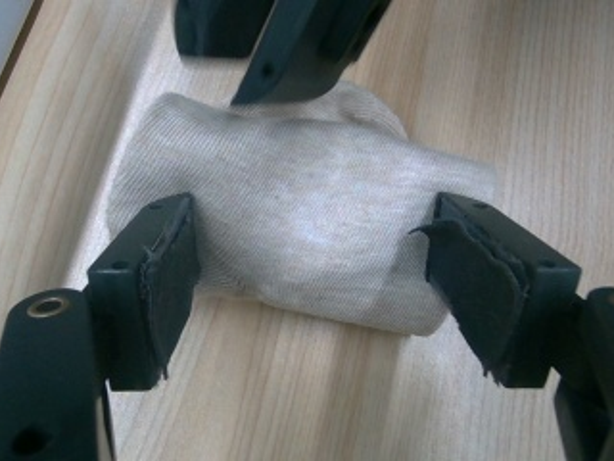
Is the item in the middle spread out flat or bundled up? It is folded or rolled into a compact bundle.
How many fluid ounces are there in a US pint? 16 US fluid ounces
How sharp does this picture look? Rather soft and slightly blurry
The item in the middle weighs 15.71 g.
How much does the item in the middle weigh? The item in the middle weighs 15.71 g.
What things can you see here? A pale ribbed piece of fabric, dark gripper fingers and a wood-grain surface.
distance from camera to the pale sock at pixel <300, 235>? The pale sock at pixel <300, 235> appears at a camera distance of 98 millimetres.
